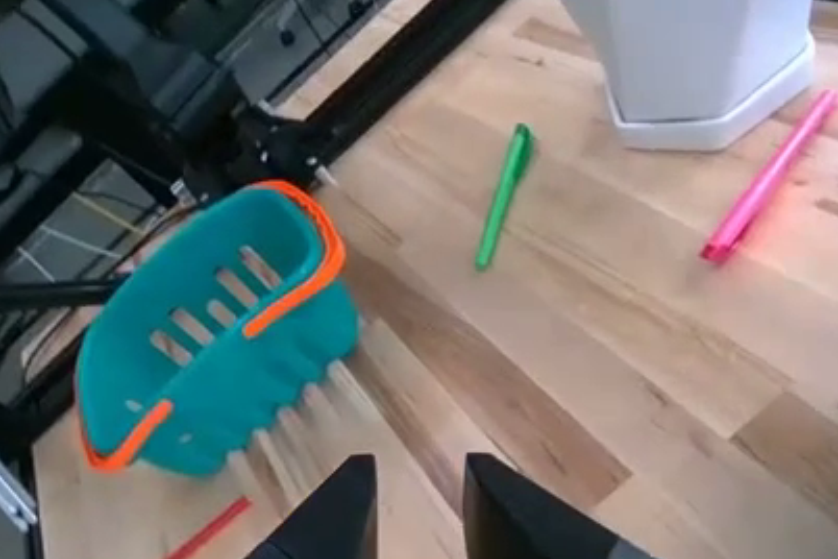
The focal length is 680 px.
What's the horizontal offset of the pink pen at (728, 236) from the tool tip in this view?
[A] right: 19.5 cm
[B] left: 19.5 cm
[A] right: 19.5 cm
Depth estimate for the pink pen at (728, 236), please.
[A] 19.6 cm
[B] 38.0 cm
[B] 38.0 cm
